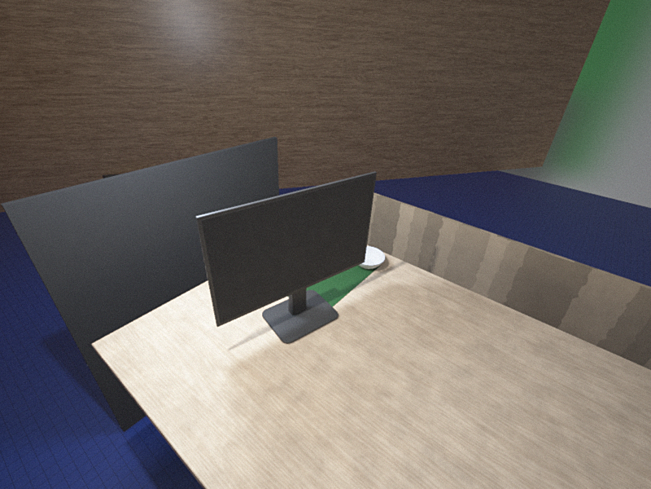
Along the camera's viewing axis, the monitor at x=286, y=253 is 93.8 centimetres out.
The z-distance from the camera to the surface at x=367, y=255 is 141.8 centimetres.
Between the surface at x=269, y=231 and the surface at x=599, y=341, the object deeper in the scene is the surface at x=599, y=341.
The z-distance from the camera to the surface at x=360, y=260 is 117.8 centimetres.
